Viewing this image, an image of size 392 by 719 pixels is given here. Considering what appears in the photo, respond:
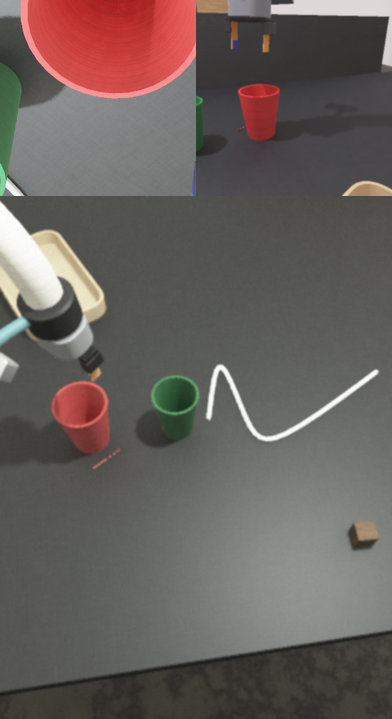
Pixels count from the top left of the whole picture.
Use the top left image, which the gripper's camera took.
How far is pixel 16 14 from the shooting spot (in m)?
0.295

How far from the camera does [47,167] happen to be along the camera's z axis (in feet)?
1.244

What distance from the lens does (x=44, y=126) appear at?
0.352 m

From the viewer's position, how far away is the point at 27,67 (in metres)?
0.320

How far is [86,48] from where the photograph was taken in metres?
0.228

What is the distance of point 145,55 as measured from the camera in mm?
222

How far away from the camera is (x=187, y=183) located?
0.382m
